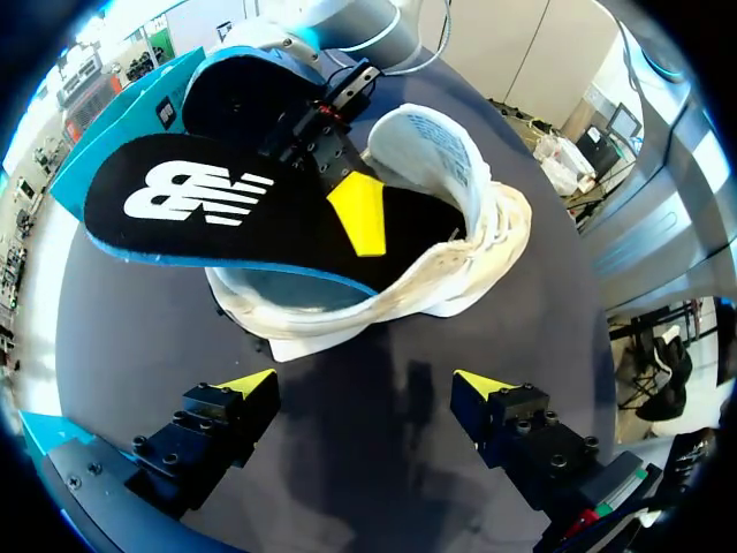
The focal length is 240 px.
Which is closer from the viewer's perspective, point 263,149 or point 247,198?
point 247,198

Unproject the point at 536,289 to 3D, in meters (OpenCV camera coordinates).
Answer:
(0.194, 0.009, 0.231)

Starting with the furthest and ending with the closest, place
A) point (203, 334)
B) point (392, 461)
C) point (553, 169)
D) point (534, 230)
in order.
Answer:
point (553, 169)
point (534, 230)
point (203, 334)
point (392, 461)

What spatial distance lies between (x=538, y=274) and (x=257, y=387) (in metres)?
0.296

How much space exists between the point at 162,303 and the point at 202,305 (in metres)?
0.060

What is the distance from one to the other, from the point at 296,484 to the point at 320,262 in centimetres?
19.9

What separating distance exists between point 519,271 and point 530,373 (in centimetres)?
11.4

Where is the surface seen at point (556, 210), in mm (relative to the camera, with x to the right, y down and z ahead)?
(295, -111, 281)

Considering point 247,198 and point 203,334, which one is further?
point 203,334

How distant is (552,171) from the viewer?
1.283 m

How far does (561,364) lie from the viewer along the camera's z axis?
20.1 cm

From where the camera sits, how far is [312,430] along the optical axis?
173mm

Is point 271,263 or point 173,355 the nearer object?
point 271,263

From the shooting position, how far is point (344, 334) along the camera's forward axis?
190 mm

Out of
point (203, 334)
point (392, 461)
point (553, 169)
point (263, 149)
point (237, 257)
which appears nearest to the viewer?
point (237, 257)

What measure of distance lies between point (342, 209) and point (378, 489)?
22.1 centimetres

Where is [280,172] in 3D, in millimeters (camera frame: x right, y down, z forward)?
(-39, -49, 97)

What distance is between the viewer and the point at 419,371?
7.74 inches

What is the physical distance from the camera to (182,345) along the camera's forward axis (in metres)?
0.186

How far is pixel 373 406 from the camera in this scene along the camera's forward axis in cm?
18.4

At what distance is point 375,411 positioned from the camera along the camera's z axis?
18.3 centimetres

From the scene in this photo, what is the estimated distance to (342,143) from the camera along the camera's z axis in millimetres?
113

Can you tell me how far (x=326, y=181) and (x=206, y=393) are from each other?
0.356ft
